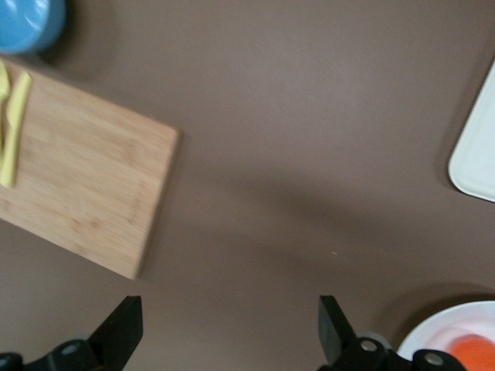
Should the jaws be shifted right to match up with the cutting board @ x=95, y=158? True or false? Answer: False
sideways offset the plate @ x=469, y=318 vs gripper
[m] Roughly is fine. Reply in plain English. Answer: The lateral offset of the plate @ x=469, y=318 from the gripper fingertips is 0.28 metres to the right.
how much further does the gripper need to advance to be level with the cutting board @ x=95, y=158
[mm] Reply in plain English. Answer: For the fingertips to be even with the cutting board @ x=95, y=158, the arm must advance 268 millimetres.
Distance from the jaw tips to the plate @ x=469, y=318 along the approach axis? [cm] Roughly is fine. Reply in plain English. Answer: Along where the gripper points, the separation between its tips and the plate @ x=469, y=318 is 19 centimetres.
